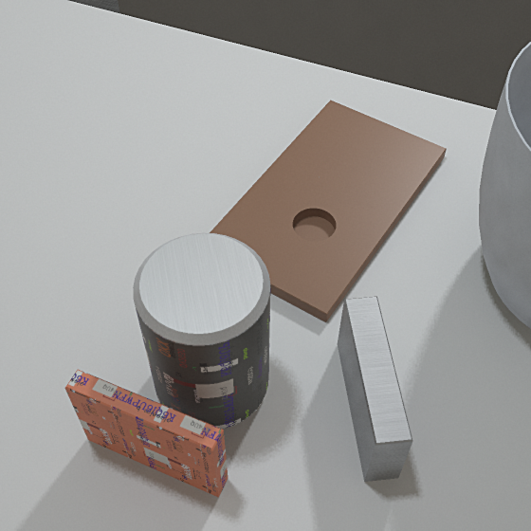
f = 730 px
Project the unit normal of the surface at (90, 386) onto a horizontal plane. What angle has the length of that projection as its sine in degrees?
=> About 0 deg.
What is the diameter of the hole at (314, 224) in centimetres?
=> About 3.3 cm.
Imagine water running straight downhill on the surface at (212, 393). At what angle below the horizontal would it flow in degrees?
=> About 90 deg.
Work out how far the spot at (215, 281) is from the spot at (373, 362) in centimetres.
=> About 10.6 cm.
